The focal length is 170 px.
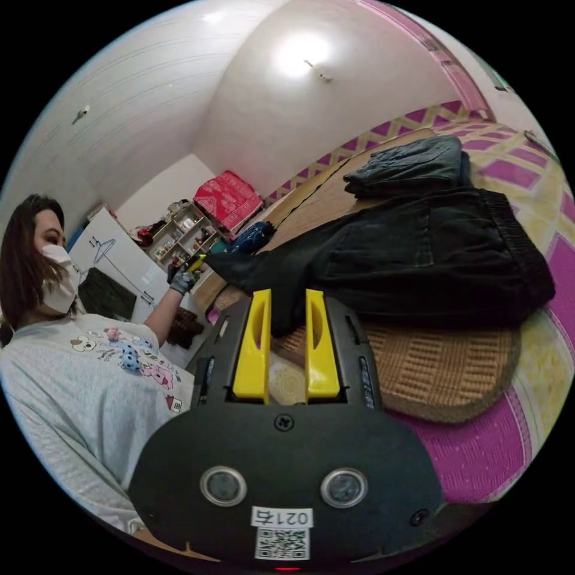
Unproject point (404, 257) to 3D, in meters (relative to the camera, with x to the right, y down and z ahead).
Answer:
(0.161, -0.049, 0.203)

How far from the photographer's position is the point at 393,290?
17.1cm

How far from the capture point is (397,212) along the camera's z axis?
0.27 m

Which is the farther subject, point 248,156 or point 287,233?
point 248,156

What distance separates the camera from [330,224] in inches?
17.63

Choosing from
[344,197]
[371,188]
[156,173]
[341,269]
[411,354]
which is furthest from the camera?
[156,173]

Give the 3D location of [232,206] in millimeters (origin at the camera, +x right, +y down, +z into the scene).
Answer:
(-950, -1444, 2573)

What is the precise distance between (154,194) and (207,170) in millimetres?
1140

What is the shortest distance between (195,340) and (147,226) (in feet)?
6.63

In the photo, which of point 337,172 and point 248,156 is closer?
point 337,172

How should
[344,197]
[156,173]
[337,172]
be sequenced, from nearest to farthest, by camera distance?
[344,197], [337,172], [156,173]

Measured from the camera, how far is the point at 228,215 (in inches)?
100.92

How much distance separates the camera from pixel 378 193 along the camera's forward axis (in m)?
0.37

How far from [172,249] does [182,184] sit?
1.27 m

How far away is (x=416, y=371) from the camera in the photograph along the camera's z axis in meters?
0.12

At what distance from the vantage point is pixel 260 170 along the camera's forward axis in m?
2.26

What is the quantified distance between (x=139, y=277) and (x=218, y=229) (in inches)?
60.18

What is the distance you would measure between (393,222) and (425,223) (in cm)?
6.5

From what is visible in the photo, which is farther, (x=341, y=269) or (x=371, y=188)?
(x=371, y=188)

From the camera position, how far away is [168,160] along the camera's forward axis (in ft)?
6.68

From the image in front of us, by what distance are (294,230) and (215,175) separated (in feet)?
10.84

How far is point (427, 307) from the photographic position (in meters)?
0.14

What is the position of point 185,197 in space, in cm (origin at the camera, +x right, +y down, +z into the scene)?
(-188.5, -173.0, 249.7)
